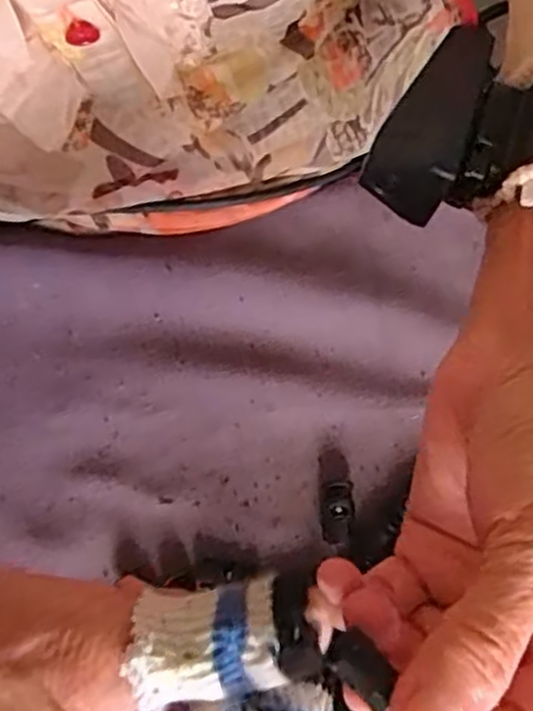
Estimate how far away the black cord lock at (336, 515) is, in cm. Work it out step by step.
Endpoints: (338, 481), (338, 550)
Actual size ~ 3.0 cm
Size in the image = 550 - 481 = 69 px
Focal length ~ 770 px
Distance = focal length * actual size / size in the image = 770 * 3.0 / 69 = 33.5 cm
